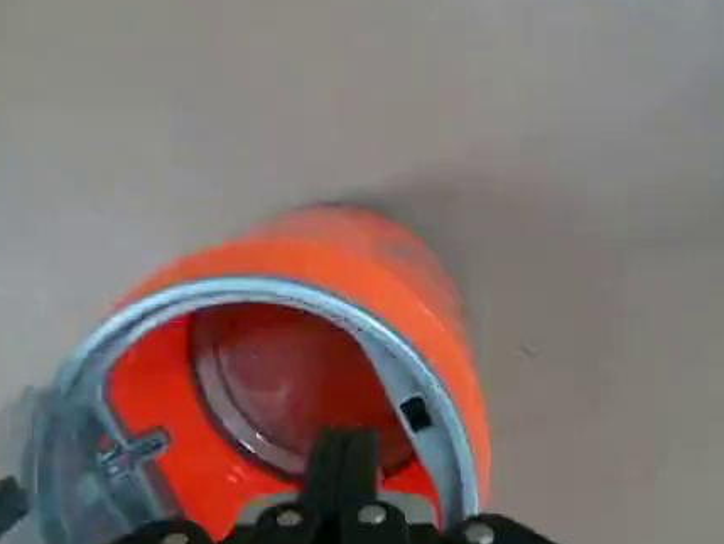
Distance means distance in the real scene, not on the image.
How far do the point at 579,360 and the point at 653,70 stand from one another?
195mm

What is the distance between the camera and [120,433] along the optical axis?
0.806ft

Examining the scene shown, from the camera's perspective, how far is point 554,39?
0.403 m

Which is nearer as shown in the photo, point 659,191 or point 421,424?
point 421,424

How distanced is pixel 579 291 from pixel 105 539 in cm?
31.0

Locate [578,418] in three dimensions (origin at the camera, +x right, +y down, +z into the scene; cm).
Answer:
(14.6, 9.8, 44.3)

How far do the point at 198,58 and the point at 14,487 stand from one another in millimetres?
279

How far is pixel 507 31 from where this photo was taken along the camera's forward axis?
40.6 centimetres

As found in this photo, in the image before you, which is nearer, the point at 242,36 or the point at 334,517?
the point at 334,517

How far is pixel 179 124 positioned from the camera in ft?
1.446

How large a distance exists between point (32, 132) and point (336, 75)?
0.216 m

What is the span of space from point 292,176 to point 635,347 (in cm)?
25.5

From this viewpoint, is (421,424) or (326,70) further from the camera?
(326,70)

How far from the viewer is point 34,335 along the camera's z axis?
48.0 cm

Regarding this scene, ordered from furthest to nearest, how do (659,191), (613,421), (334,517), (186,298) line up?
(613,421), (659,191), (186,298), (334,517)

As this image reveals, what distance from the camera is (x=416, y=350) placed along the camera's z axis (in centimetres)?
21.4

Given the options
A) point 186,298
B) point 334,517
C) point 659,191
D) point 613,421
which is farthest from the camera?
point 613,421

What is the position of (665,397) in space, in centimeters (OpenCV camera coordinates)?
(20.3, 8.4, 43.4)

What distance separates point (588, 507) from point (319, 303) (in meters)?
0.332

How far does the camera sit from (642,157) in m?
0.409

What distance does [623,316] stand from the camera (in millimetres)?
428

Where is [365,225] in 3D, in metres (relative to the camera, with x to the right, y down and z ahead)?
(0.002, -0.027, 0.380)

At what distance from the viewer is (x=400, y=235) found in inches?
16.04
